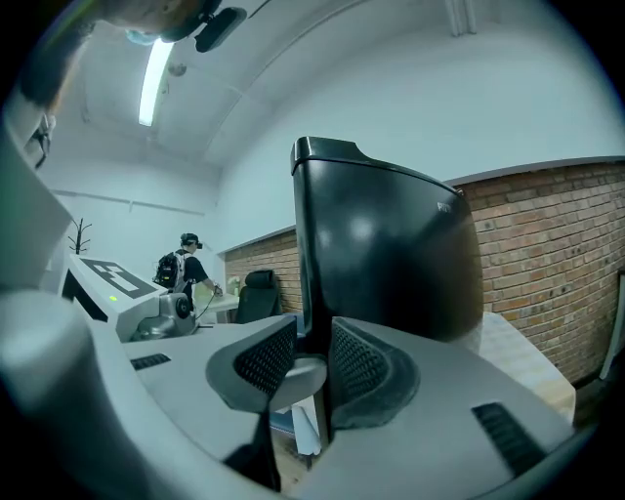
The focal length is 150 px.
Which is closer to the camera if you compare the spot at pixel [218, 310] and the spot at pixel [374, 283]?
the spot at pixel [374, 283]
Which is closer to the camera if you compare the spot at pixel [249, 281] and the spot at pixel [308, 241]?
the spot at pixel [308, 241]
Which is closer to the camera if you compare the spot at pixel [258, 189] and the spot at pixel [283, 186]?
the spot at pixel [283, 186]
How far off is the spot at pixel [218, 310] from the spot at pixel [374, 283]? (Unit: feet)
around 5.9 feet
If you stretched a string from the spot at pixel [283, 186] straight to the spot at pixel [308, 241], how long would it be? (Unit: feet)
around 4.2 feet
